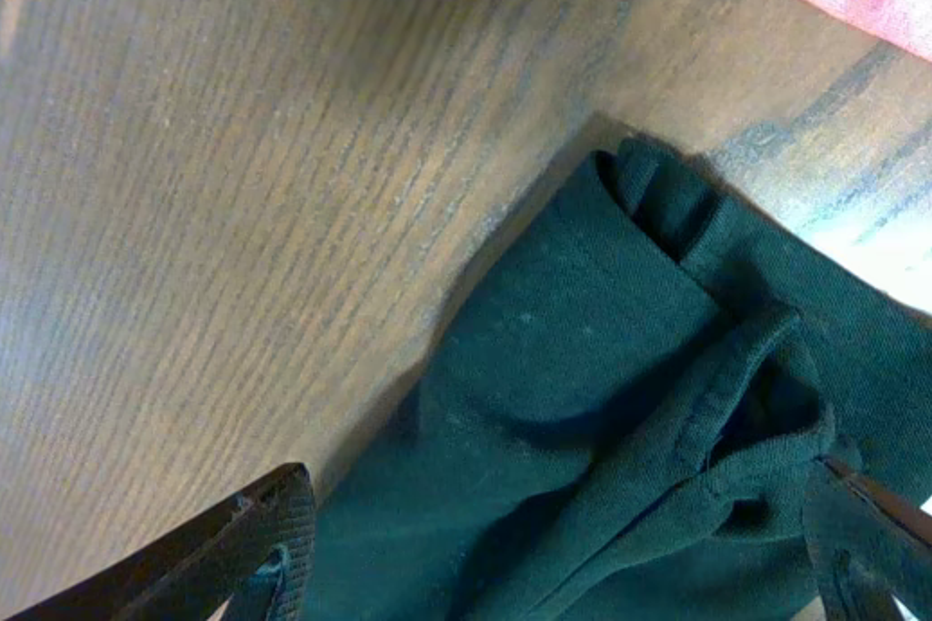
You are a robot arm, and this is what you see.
- whats the distance gripper tips -> the fabric located at (670, 357)
(in m)
- 0.075 metres.
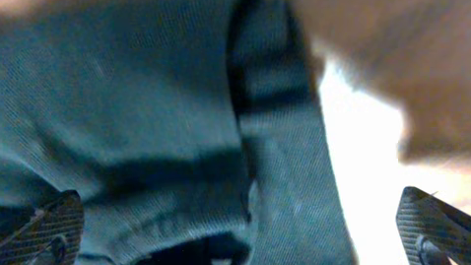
- whats the distance gripper tips -> the fabric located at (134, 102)
(in m)
- 0.047 metres.
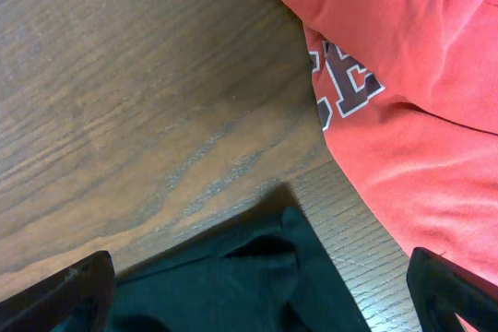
- whats the distance gripper tips -> the fabric located at (438, 107)
(in m)
- 0.136 metres.
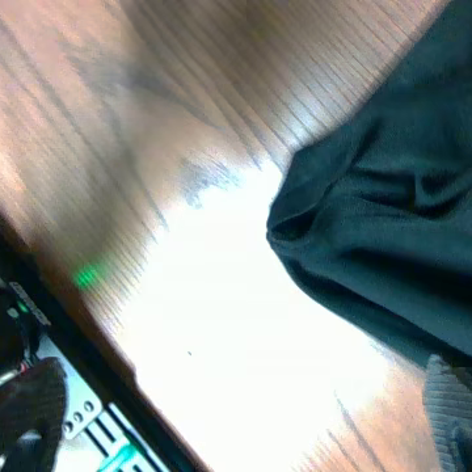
- whats the distance gripper tips -> the black fabric located at (466, 224)
(in m)
- 0.152 metres.
